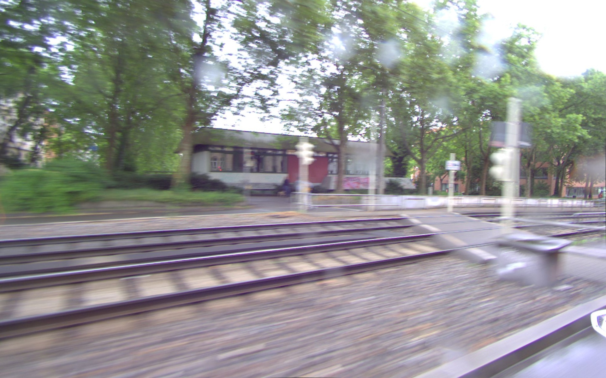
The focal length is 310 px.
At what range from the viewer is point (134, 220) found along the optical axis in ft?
28.3

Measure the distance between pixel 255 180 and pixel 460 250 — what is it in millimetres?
22457

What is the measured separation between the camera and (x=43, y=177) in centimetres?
1184

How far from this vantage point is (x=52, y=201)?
38.9 ft

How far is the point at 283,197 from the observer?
73.3ft

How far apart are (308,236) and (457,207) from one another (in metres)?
13.5

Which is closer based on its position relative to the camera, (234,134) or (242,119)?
(242,119)

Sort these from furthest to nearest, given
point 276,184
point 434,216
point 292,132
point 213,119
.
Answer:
point 292,132, point 276,184, point 213,119, point 434,216

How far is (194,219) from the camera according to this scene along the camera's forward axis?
944 cm

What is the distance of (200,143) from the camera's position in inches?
1046

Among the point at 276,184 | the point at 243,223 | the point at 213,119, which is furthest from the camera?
the point at 276,184

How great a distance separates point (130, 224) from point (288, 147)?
81.0 feet

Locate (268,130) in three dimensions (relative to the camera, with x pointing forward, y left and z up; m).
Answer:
(28.10, 3.31, 5.29)

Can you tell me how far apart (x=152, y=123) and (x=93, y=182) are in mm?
18719

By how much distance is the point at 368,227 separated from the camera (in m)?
9.62

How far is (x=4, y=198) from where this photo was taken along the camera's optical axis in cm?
1112

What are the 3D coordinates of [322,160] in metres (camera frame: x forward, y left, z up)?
(31.37, -1.75, 3.01)

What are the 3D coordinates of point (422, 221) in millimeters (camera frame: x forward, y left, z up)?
(10864, -4107, -1021)

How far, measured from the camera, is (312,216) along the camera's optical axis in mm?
10990

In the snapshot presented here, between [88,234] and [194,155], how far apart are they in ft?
74.7

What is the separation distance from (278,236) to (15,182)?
35.5 ft

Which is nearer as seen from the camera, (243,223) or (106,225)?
(106,225)

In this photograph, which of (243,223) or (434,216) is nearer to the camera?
(243,223)
